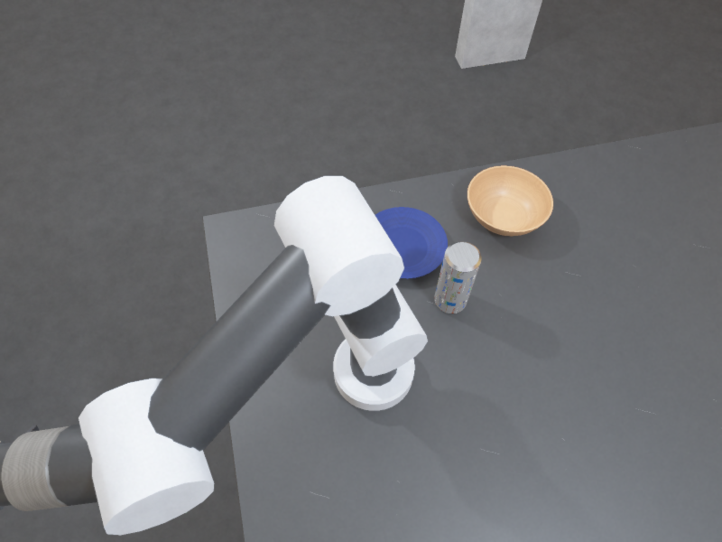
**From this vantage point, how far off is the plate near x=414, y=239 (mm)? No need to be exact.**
about 1007 mm

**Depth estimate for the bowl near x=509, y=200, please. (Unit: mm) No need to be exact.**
about 1056 mm

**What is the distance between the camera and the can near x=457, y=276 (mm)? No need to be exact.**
about 837 mm

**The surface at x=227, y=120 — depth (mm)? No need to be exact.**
about 2267 mm

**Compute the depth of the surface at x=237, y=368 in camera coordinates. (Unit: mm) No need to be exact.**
about 496 mm

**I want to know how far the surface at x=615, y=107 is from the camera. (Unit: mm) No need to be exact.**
about 2337 mm

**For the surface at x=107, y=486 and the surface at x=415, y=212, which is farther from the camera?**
the surface at x=415, y=212

